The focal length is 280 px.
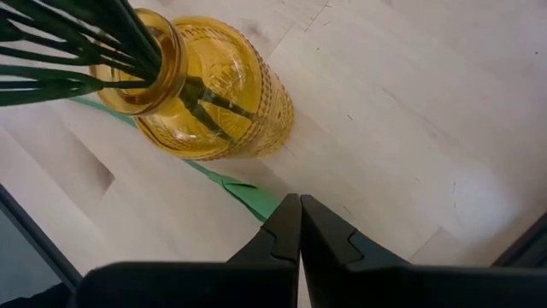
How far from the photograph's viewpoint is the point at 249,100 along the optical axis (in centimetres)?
11.3

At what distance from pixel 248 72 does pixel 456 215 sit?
161mm

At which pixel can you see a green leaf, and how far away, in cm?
(239,192), 19.2 cm

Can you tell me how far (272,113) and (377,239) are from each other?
0.117 metres

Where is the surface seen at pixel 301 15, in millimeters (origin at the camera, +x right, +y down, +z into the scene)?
(19, -101, 197)

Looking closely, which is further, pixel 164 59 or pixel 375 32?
pixel 375 32

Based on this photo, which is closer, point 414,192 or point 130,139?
point 414,192

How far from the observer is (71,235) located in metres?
0.243

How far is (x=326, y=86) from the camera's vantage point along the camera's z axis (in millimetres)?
193

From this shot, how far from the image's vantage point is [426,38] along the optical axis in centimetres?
17.9

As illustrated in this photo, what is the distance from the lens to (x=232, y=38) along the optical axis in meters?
0.111

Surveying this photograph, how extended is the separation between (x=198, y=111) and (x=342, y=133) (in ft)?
0.380

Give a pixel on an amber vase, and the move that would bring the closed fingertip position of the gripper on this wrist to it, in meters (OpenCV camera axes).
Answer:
(214,94), offset (-0.034, -0.041, -0.006)

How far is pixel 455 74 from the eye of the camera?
0.175 meters

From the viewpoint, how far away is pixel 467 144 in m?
0.174

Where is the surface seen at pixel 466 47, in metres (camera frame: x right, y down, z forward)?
(0.123, -0.069, 0.174)

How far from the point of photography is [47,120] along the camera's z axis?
24.9cm

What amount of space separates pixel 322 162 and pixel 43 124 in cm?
25.6

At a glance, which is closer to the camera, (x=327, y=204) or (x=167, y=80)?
(x=167, y=80)
